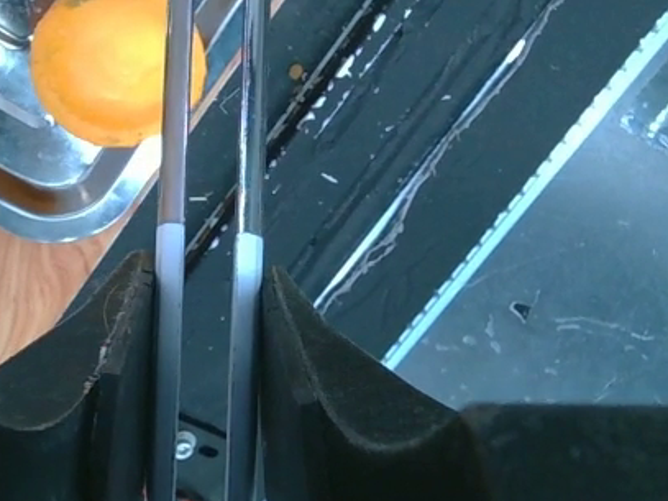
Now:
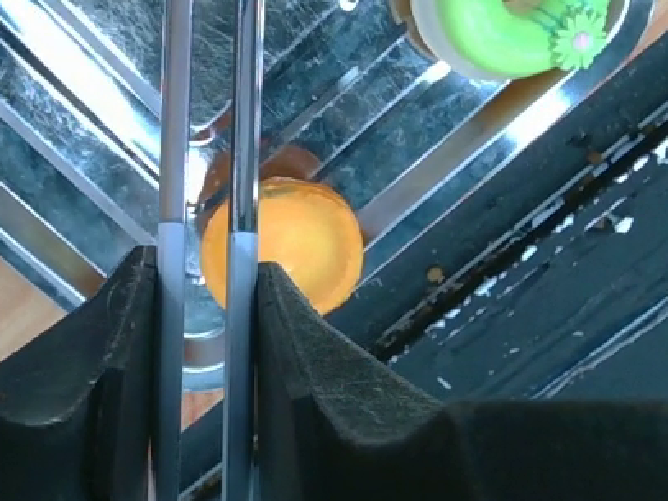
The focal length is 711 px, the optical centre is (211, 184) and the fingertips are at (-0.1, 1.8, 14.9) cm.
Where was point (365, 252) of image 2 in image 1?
[208, 53]
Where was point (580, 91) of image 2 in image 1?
out of view
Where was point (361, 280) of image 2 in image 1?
[212, 88]
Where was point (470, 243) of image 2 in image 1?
[324, 32]
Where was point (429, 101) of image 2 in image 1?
out of view
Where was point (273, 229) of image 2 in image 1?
[99, 37]
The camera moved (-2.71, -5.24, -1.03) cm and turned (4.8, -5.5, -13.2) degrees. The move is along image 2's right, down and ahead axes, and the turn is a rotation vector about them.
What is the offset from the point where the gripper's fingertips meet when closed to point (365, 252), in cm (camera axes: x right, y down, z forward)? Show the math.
In image 1: (208, 53)
Lens distortion: small
With the camera's turn undone = (208, 53) rotated by (-4.8, 5.5, 13.2) degrees = (299, 123)
Shift in y = 123 - 252 = -129 px
Pixels from centre = 123 - 184 = -61 px
Depth = (focal length · move down - pixels from centre · move ahead) / shift = (711 · (-5.24) - (-61) · (-1.03)) / (-129) = (-3725.64 - 62.83) / (-129) = -3788.47 / (-129) = 29.4 cm
Right of the camera = (x - centre x) · depth / focal length = (365 - 211) · 29.4 / 711 = 6.4 cm
Down from the camera = (y - centre y) · depth / focal length = (252 - 184) · 29.4 / 711 = 2.8 cm
Offset = (right, down, depth) - fingertips = (6.4, 2.8, 29.4) - (-0.1, 1.8, 14.9) = (6.5, 1.0, 14.5) cm
Would closing now pinch that exact spot? no
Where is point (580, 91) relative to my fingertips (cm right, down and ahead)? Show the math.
In image 1: out of view, so can't triangulate
Depth by eye ≈ 27.1 cm
Right of the camera = (x - centre x) · depth / focal length = (580 - 211) · 27.1 / 711 = 14.1 cm
Down from the camera = (y - centre y) · depth / focal length = (91 - 184) · 27.1 / 711 = -3.5 cm
Offset = (right, down, depth) - fingertips = (14.1, -3.5, 27.1) - (-0.1, 1.8, 14.9) = (14.2, -5.3, 12.2) cm
Would closing now pinch that exact spot? no
